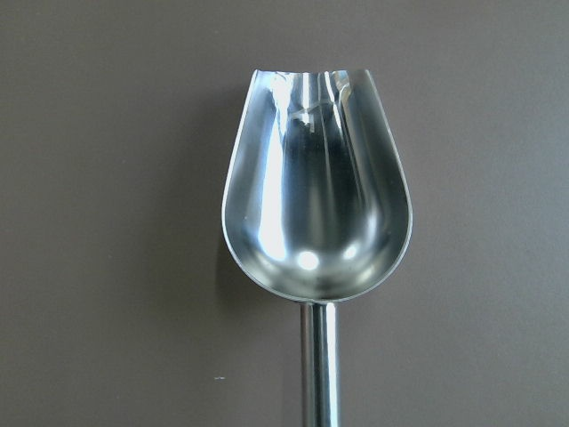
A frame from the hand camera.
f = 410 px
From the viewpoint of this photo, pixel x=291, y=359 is 0.243 m away.
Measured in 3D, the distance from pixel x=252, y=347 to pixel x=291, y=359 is 0.024 m.
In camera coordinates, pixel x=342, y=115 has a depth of 0.250 m.
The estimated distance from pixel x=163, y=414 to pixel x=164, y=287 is 0.073 m.
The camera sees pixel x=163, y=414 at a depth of 0.239 m.
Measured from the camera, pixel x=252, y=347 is 0.244 m away.
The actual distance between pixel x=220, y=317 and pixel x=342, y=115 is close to 0.142 m.
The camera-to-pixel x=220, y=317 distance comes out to 0.247 m.
